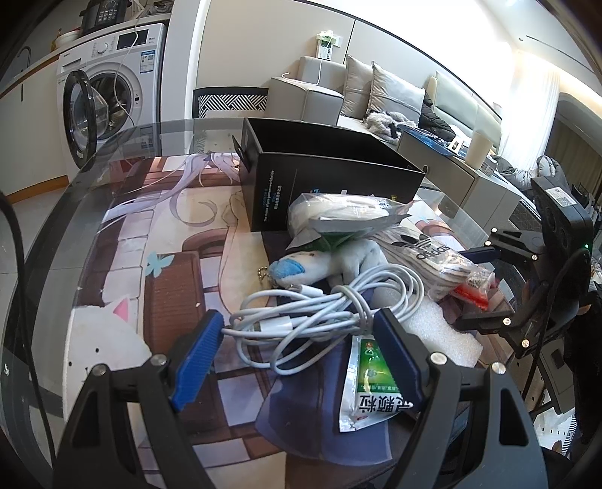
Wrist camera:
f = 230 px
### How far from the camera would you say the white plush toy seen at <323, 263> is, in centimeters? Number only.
15.1

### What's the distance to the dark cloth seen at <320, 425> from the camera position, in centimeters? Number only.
10.0

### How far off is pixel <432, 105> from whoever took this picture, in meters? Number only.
1.522

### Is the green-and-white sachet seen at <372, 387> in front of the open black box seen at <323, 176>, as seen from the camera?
yes

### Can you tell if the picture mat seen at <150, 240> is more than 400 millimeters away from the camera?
no

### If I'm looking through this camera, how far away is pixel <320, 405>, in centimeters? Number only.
10.9

